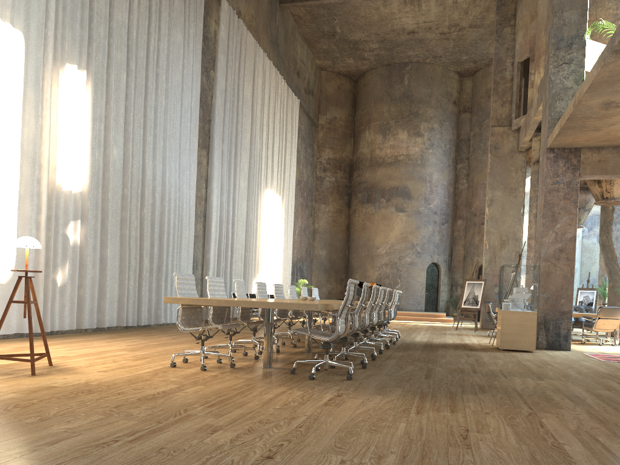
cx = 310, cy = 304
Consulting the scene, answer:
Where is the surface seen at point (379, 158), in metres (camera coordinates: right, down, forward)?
(3.22, -6.71, 24.52)

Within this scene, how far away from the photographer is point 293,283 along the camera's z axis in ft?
73.5

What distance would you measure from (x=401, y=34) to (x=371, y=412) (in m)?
21.4

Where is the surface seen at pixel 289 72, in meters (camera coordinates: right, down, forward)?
(-0.80, -8.94, 20.50)

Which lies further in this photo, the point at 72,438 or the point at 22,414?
the point at 22,414

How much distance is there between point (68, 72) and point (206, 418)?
24.9 ft

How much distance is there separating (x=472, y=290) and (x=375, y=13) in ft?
38.1

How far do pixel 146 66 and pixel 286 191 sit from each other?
9734 mm

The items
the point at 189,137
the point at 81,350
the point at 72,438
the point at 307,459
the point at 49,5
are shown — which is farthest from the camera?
the point at 189,137

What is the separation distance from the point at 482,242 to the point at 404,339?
14.4 metres

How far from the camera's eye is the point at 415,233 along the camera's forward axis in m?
24.1

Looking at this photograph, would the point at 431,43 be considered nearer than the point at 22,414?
No

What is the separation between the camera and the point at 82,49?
8891 millimetres

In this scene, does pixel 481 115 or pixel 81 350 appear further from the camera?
pixel 481 115

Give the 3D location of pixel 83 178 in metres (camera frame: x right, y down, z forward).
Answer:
(-3.89, -2.16, 9.15)

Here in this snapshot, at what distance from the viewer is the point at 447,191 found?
24.7m

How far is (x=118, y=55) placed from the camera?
32.4 feet

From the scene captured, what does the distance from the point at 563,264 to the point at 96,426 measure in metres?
9.36

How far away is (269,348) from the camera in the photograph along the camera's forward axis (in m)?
5.98

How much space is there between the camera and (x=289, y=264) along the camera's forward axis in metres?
21.1

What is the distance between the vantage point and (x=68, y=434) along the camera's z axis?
2975mm

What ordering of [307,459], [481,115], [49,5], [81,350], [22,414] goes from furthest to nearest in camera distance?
[481,115] > [49,5] > [81,350] > [22,414] > [307,459]

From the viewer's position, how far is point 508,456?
2924mm
